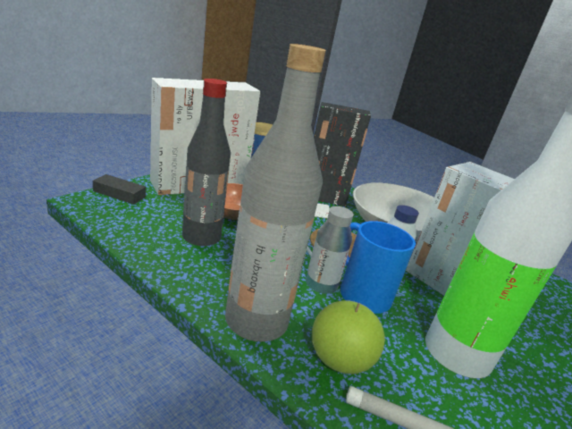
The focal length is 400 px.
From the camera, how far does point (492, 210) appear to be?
1.315 ft

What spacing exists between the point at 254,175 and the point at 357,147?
410 mm

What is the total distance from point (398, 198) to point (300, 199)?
19.03 inches

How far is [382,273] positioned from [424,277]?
0.142 metres

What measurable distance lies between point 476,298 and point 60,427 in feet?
3.164

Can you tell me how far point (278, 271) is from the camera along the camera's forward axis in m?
0.398

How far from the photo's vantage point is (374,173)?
2808 mm

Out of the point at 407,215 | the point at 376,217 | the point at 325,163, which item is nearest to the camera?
the point at 407,215

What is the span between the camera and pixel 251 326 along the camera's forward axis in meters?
0.432

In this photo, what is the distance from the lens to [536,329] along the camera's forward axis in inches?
21.92

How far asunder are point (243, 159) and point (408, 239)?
35.6cm

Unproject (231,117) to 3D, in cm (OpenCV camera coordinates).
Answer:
(-9.5, -17.0, 69.5)

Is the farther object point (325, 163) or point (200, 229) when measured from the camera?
point (325, 163)

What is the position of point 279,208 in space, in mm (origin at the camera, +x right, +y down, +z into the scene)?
(-6, -5, 364)

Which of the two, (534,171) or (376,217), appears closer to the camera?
(534,171)

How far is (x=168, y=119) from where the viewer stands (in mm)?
640

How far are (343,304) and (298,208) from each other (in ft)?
0.400

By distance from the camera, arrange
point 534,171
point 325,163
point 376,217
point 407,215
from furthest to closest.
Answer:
point 325,163, point 376,217, point 407,215, point 534,171

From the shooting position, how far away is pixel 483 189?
51.7 cm

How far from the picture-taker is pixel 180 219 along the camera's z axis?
63.8 cm

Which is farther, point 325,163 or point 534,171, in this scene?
point 325,163

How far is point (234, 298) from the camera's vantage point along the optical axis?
431 mm

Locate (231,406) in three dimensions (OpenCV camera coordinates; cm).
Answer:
(-14.3, 50.5, 104.5)
